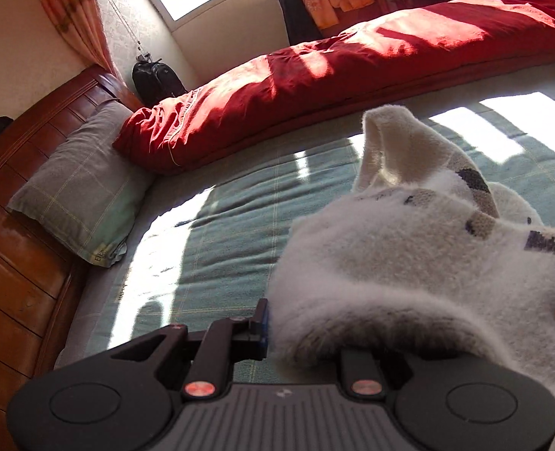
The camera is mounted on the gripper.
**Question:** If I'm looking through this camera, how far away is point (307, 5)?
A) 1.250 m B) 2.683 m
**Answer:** A) 1.250 m

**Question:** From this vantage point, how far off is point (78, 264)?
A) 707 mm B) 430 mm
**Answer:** A) 707 mm

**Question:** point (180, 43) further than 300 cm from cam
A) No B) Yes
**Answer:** A) No

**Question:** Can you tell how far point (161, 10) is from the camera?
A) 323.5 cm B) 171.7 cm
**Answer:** B) 171.7 cm

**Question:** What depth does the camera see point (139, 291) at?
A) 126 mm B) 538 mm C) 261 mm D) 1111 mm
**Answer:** B) 538 mm

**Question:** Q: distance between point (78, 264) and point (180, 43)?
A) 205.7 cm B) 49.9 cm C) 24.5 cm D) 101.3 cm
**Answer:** A) 205.7 cm

